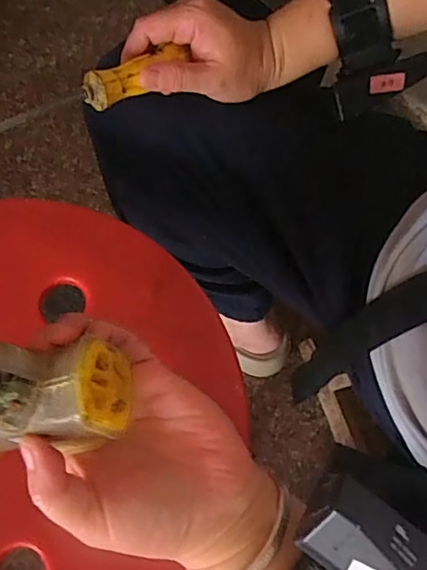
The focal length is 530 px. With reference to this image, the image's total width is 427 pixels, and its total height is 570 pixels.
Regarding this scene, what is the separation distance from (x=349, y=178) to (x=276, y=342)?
310 millimetres

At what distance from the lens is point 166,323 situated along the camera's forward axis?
345mm

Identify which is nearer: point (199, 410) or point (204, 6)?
point (199, 410)

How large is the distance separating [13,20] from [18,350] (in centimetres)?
99.9

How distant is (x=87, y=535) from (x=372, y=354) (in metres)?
0.23

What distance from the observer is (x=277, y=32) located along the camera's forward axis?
39.1cm

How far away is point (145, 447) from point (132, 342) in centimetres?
5.1

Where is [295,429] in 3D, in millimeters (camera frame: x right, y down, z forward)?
(110, 197, 753)

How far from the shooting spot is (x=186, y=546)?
9.32 inches

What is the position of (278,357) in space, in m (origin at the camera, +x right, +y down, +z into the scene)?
(0.086, 0.098, 0.737)

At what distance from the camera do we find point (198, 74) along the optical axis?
0.37 metres

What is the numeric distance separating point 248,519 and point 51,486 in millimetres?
91

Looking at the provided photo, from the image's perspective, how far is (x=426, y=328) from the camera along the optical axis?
0.34 meters

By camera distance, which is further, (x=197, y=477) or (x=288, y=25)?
(x=288, y=25)

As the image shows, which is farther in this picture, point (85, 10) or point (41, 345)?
point (85, 10)

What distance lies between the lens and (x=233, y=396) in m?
0.33

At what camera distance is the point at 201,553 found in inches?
9.46

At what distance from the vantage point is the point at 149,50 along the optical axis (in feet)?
1.23

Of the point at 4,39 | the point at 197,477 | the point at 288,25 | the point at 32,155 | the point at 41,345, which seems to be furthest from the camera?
the point at 4,39

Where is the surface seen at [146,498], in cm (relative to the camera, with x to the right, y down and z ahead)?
(-3.0, 9.4, 23.7)

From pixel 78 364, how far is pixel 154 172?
9.88 inches

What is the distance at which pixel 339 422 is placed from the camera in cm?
73.6

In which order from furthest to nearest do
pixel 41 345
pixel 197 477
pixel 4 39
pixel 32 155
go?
pixel 4 39
pixel 32 155
pixel 41 345
pixel 197 477
